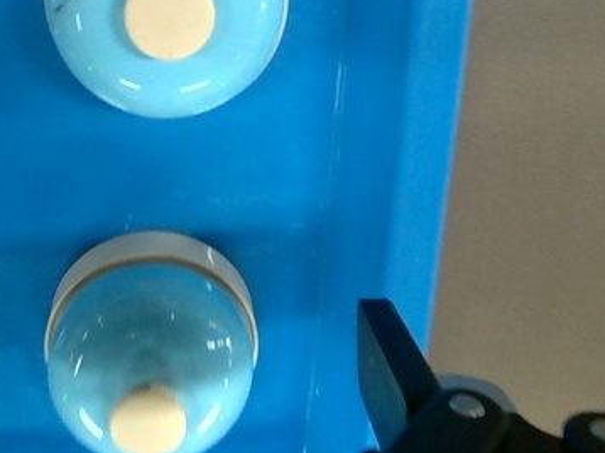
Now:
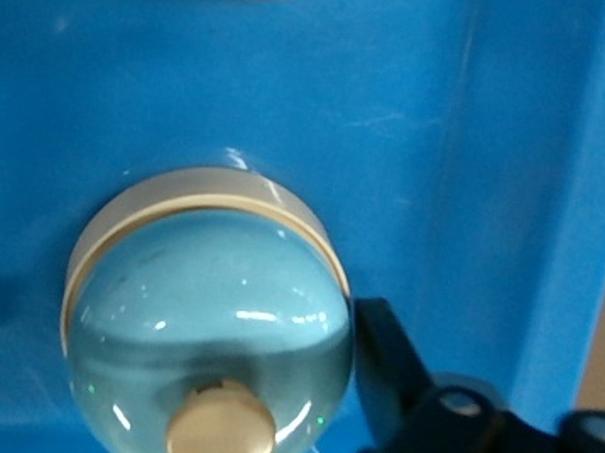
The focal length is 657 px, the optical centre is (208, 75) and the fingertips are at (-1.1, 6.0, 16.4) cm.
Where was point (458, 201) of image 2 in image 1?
[336, 255]
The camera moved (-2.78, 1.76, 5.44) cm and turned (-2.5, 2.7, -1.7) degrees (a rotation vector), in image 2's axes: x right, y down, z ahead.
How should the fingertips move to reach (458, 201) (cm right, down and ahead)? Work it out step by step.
Same point in image 1: (336, 255)
Lens distortion: small
Corrected for the turn = (336, 255) rotated by (2.5, -2.7, 1.7) degrees = (298, 226)
Parallax in x = 298 - 458 = -160 px
Pixels from centre = 298 - 208 = 90 px
Depth = (focal length * move right - pixels from centre * move ahead) / parallax = (657 * (-2.78) - 90 * 5.44) / (-160) = (-1826.46 - 489.6) / (-160) = -2316.06 / (-160) = 14.5 cm
Right of the camera = (x - centre x) * depth / focal length = (458 - 208) * 14.5 / 657 = 5.5 cm
Down from the camera = (y - centre y) * depth / focal length = (201 - 75) * 14.5 / 657 = 2.8 cm
From the fingertips = (right, down, depth) - fingertips = (5.5, 2.8, 14.5) - (-1.1, 6.0, 16.4) = (6.6, -3.2, -1.9) cm
Between the fingers? no
